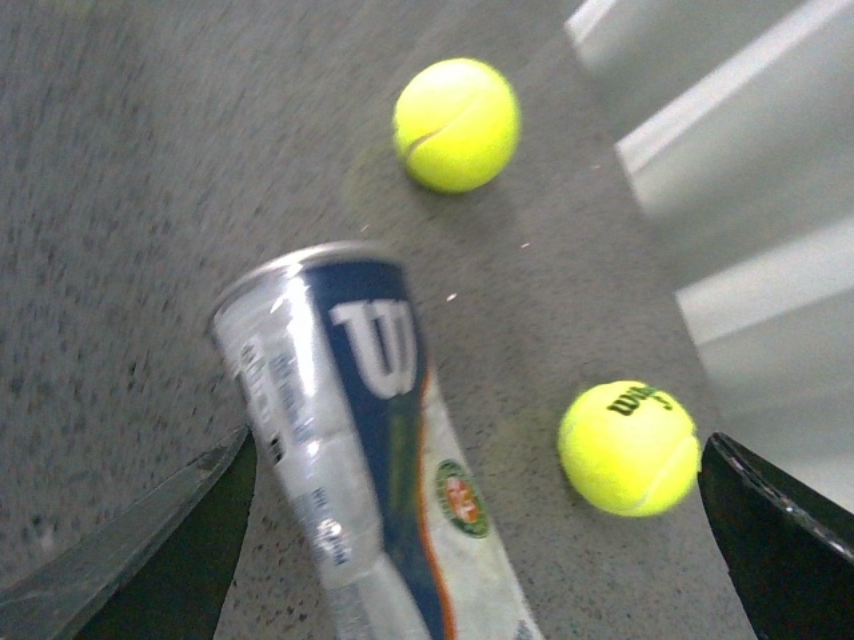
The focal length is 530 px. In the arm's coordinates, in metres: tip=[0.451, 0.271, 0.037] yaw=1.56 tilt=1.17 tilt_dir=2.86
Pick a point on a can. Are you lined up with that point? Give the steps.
Can: pixel (315, 332)
Going straight down, the gripper lands at: (337, 508)
Offset right in the image ~ -0.017 m
Offset up in the image ~ 0.043 m
Image right, in the arm's axes = (cos(yaw), sin(yaw)) = (cos(1.56), sin(1.56)) = (0.011, 1.000)
Image up, in the arm's axes = (-sin(yaw), cos(yaw)) = (-1.000, 0.011)
Move = offset right * image right + offset up * image up = -0.017 * (0.011, 1.000) + 0.043 * (-1.000, 0.011) = (-0.043, -0.017) m
Target = tip + move = (0.451, 0.271) + (-0.043, -0.017) = (0.408, 0.254) m
Distance to move = sqrt((-0.043)**2 + (-0.017)**2) = 0.046 m
Lined up (within 0.02 m)? 0.046 >= 0.02, so no
